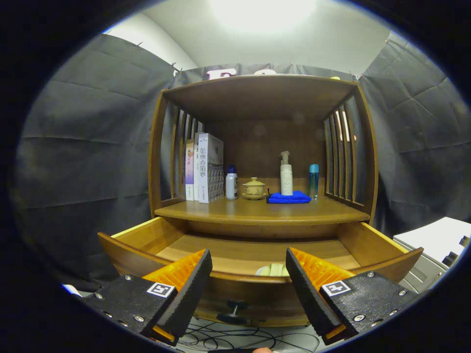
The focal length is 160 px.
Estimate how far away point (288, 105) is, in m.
0.482
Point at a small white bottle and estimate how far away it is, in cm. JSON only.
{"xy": [230, 178], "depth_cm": 54.7}
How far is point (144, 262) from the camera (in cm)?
15.8
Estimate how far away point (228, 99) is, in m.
0.441
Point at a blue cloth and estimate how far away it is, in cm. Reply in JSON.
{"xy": [298, 197], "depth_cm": 48.4}
